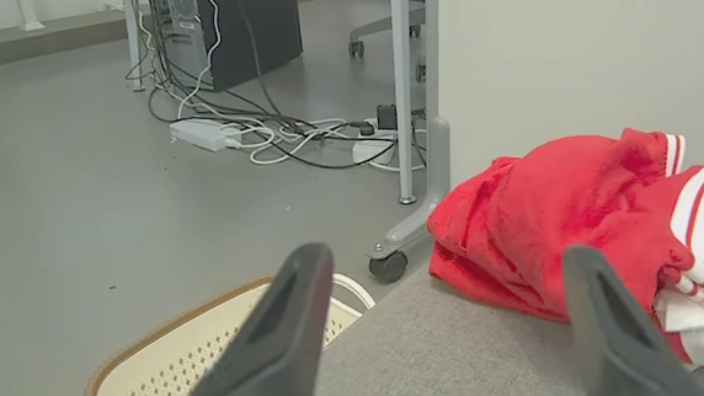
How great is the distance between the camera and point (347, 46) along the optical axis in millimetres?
2484

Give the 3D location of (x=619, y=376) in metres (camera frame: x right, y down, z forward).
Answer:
(0.034, 0.023, 0.072)

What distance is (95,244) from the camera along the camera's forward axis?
1234 mm

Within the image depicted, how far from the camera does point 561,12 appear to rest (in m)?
0.824

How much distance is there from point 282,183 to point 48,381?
2.072 ft

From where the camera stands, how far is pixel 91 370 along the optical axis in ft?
2.978

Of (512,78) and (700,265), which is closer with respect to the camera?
(700,265)

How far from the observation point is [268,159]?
1.525m

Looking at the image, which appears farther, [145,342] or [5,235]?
[5,235]

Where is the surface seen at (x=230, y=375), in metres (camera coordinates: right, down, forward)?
(-0.015, 0.023, 0.080)

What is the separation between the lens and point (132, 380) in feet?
2.349

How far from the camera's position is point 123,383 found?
711mm

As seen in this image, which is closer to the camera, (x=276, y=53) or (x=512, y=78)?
(x=512, y=78)

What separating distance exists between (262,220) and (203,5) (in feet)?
3.087

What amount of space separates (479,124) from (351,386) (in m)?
0.730

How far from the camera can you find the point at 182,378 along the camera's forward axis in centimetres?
74.2

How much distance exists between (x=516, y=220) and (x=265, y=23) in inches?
76.84

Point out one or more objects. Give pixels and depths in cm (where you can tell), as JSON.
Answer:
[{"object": "garment", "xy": [592, 226], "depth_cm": 30.2}, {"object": "basket", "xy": [172, 386]}]
